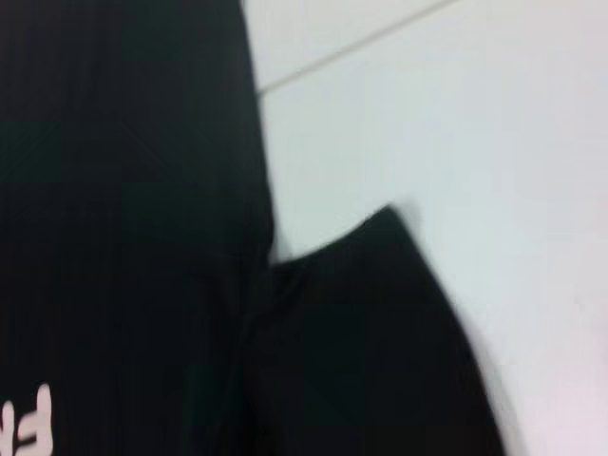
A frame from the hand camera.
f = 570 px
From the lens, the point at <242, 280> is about 321 mm away.
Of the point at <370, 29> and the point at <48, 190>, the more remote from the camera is the point at <48, 190>.
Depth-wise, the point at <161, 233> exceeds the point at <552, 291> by 126 mm.
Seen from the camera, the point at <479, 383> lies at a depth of 242 mm.
